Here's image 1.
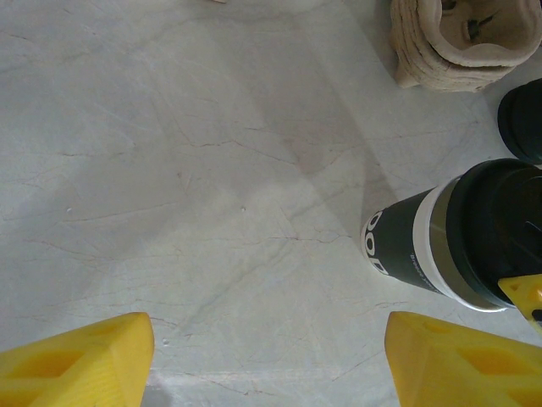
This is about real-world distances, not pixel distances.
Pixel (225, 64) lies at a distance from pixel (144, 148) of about 10.6 cm.
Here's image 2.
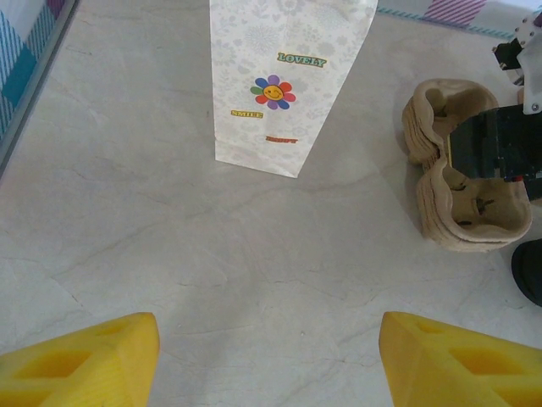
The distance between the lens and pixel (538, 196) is 41.4 cm.
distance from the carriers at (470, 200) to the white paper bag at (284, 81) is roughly 29.1 cm
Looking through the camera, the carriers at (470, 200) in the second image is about 41.3 cm away.
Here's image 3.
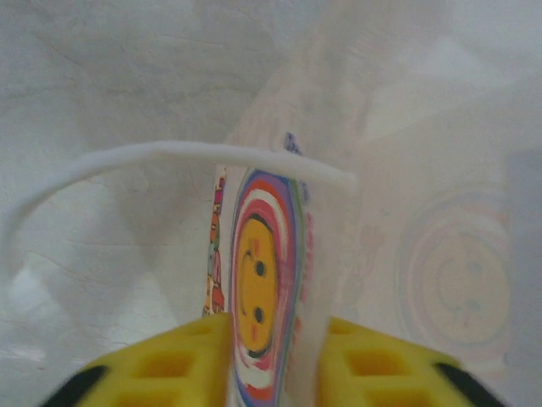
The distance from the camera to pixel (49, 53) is 27.8 cm.
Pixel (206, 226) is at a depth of 32.5 cm.
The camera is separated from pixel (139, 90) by 30.5 cm.
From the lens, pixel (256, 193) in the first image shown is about 29.2 cm away.
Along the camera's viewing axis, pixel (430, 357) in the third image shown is 6.6 cm out.
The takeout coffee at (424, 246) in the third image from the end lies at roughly 20.3 cm from the camera.
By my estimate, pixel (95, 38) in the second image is 48.3 cm from the camera.
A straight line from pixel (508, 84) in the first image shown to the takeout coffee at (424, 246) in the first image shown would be 28.7 cm long.
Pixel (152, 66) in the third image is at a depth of 31.1 cm.
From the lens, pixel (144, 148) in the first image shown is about 27.7 cm away.
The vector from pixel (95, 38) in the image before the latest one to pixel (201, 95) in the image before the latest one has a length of 18.3 cm.
